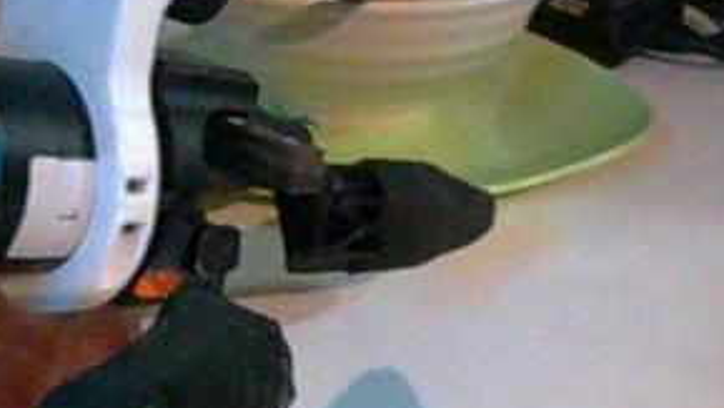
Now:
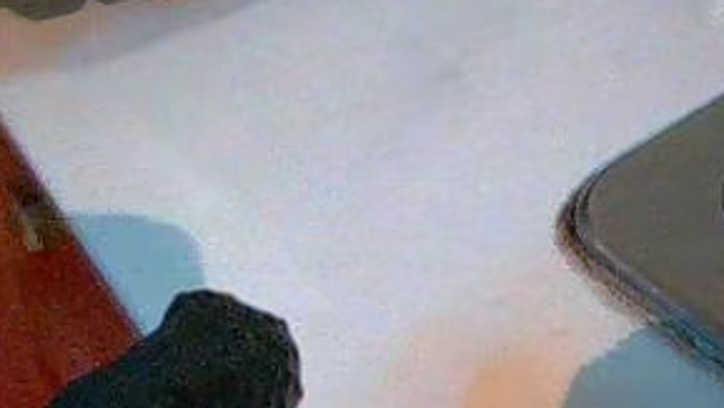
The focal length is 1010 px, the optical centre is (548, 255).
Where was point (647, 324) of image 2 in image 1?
out of view
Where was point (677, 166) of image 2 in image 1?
out of view
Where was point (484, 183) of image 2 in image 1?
out of view
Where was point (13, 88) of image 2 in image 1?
out of view
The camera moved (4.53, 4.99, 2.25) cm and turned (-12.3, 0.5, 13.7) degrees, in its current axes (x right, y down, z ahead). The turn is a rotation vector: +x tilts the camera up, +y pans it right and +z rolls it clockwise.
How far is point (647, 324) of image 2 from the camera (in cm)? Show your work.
Same point in image 1: out of view, so can't triangulate
Depth ≈ 16.2 cm
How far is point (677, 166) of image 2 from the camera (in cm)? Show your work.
Same point in image 1: out of view, so can't triangulate
Depth ≈ 18.4 cm
